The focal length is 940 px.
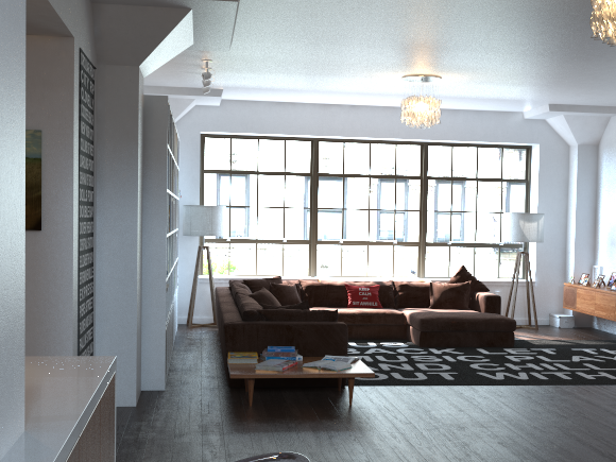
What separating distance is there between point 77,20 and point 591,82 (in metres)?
6.19

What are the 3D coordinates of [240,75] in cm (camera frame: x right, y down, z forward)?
(-74, -170, 1049)

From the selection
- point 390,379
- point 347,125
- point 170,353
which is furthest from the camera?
point 347,125

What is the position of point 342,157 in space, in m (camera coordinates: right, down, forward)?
(0.49, -1.02, 13.22)

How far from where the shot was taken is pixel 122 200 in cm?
711

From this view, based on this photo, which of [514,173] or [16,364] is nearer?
[16,364]

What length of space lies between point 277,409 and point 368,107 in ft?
21.7

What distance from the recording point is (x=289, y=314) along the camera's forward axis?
26.8 feet

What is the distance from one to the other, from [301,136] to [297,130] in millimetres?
197

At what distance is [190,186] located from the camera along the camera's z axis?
12.6 m

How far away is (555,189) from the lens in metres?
13.2

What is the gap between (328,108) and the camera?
12813 millimetres

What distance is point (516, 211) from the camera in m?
13.5

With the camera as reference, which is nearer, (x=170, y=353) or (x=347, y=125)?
(x=170, y=353)

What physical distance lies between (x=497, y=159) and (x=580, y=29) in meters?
6.10

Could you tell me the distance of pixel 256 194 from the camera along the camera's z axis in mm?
13066

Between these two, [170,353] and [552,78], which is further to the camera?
[552,78]

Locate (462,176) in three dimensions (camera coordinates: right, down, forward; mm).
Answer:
(2214, -775, 13422)

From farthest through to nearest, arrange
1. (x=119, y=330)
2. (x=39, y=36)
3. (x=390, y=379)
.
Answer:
(x=390, y=379), (x=119, y=330), (x=39, y=36)

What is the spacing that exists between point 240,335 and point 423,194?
596 cm

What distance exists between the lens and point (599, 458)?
5694mm

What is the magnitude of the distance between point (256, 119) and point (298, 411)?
638 centimetres

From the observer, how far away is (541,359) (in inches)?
386
